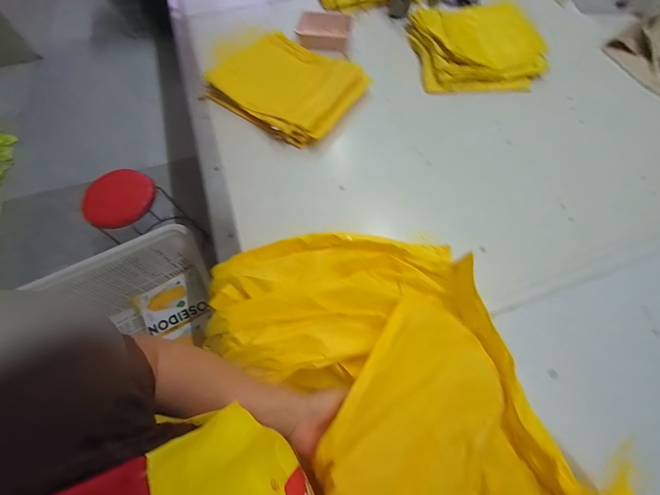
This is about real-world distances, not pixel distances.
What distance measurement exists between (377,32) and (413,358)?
93.3 cm

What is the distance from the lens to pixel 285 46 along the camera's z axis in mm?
814

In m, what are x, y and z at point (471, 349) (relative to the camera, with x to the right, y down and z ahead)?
(0.221, 0.160, 0.449)

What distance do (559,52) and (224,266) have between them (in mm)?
1108

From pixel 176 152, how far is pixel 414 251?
1.676 meters

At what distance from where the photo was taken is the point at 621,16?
0.918 m

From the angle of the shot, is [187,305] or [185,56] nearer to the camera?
[185,56]

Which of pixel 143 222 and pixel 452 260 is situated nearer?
pixel 452 260

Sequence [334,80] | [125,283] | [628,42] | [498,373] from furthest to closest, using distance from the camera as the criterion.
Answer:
[125,283]
[628,42]
[334,80]
[498,373]

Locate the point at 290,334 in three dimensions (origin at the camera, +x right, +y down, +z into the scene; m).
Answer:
(-0.063, 0.139, 0.457)

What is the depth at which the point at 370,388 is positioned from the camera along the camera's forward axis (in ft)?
1.266

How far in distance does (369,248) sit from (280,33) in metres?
0.716

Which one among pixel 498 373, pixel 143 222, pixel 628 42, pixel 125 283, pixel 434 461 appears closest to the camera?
pixel 434 461

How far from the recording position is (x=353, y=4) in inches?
37.89

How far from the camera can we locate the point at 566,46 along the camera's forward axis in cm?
85.9

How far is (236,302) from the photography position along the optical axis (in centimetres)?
49.3

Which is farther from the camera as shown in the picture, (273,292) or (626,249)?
(626,249)

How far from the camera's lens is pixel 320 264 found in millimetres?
530

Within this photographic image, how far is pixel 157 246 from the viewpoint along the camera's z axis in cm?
110.9

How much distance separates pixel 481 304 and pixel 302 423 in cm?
31.5

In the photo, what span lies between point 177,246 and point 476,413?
1.144m

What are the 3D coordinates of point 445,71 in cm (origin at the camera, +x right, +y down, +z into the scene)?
(31.0, -47.4, 77.2)

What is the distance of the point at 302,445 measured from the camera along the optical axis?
1.233ft
